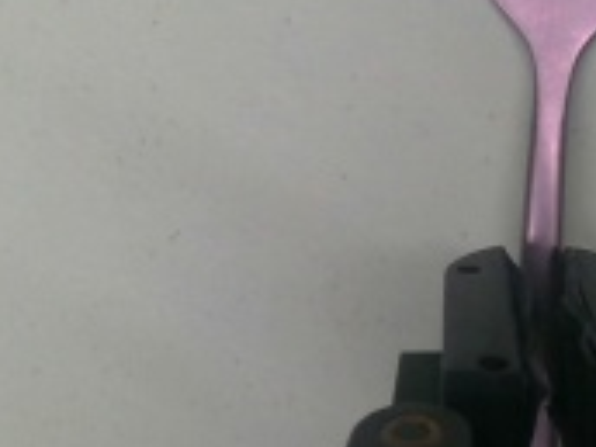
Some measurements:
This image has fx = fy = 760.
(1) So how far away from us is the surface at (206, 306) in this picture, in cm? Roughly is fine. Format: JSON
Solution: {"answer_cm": 13}
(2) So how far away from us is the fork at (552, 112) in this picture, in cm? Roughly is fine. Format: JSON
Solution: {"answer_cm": 11}
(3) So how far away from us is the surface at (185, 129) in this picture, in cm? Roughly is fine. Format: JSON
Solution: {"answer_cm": 13}
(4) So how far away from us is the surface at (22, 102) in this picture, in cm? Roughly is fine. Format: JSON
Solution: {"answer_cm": 14}
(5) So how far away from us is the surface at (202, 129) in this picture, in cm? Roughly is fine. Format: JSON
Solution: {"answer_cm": 13}
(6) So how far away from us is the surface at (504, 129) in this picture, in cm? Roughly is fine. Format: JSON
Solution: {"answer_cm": 11}
